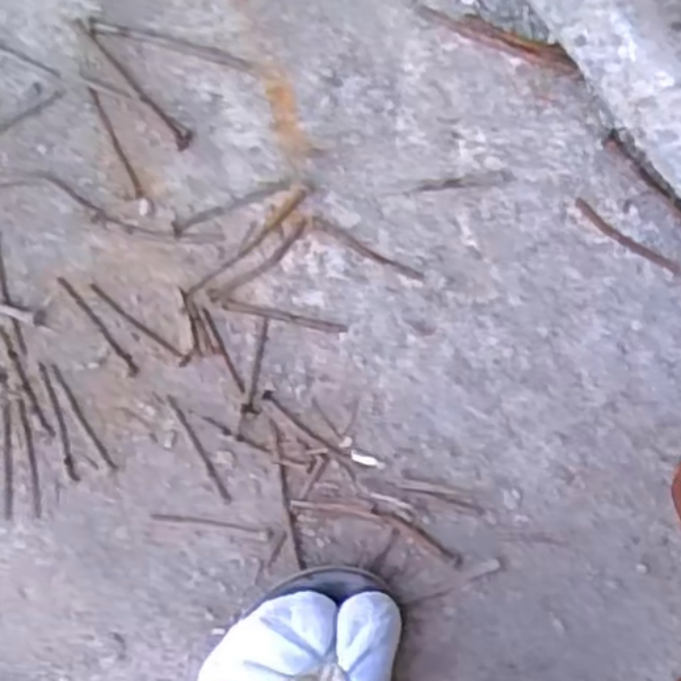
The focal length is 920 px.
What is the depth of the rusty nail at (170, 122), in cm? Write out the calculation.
Opposite edges: (88, 20), (189, 145)
Physical size ~ 9.4 cm
Size in pixels = sqrt((189 - 88)**2 + (145 - 20)**2) = 161 px
Distance = focal length * physical size / size in pixels = 920 * 9.4 / 161 = 53.7 cm
